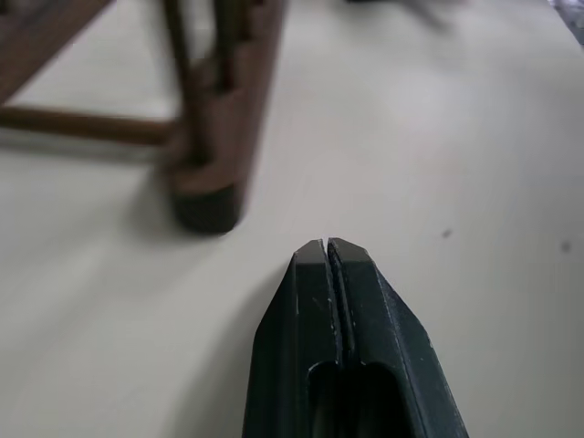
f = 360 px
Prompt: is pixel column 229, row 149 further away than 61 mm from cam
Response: Yep.

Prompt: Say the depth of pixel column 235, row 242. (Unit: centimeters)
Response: Pixel column 235, row 242 appears at a camera distance of 10.5 cm.

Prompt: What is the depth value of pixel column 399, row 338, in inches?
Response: In this image, the depth of pixel column 399, row 338 is roughly 2.5 in.

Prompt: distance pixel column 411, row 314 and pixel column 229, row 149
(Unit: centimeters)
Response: The estimated distance from pixel column 229, row 149 to pixel column 411, row 314 is 6.7 cm.

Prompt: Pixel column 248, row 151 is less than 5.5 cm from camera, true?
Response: Nope.

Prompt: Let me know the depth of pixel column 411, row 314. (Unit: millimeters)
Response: Along the camera's viewing axis, pixel column 411, row 314 is 68 mm out.

